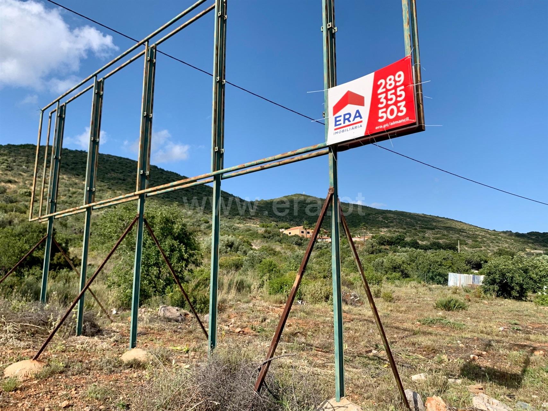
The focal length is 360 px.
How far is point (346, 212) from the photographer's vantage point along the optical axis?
150 ft

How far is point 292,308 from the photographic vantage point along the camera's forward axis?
1216cm

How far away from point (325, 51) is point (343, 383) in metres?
3.80

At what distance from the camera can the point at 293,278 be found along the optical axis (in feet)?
48.8

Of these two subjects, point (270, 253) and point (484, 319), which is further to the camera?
point (270, 253)

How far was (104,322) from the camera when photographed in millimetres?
8656

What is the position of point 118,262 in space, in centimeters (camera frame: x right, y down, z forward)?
(-517, 191, 1188)

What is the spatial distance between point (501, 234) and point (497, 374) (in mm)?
56944

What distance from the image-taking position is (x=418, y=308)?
43.2 feet

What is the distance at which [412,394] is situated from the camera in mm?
4223

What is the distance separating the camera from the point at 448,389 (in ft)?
16.5

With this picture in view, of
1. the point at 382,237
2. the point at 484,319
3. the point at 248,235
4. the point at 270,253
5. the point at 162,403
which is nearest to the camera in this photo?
the point at 162,403

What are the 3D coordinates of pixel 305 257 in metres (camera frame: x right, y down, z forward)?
(0.35, 0.59, 4.05)

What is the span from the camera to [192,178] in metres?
5.80

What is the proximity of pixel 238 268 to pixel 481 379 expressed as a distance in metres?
14.6

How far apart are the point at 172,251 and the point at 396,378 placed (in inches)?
386

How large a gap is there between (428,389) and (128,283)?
353 inches

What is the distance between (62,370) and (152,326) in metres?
2.97

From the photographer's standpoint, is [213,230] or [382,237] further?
[382,237]

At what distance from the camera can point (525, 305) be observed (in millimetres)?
15188

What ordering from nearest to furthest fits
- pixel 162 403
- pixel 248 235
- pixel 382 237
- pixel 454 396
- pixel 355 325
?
pixel 162 403 → pixel 454 396 → pixel 355 325 → pixel 248 235 → pixel 382 237

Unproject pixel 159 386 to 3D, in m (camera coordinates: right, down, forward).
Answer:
(-1.25, 1.97, 3.88)

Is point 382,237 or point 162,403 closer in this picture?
point 162,403
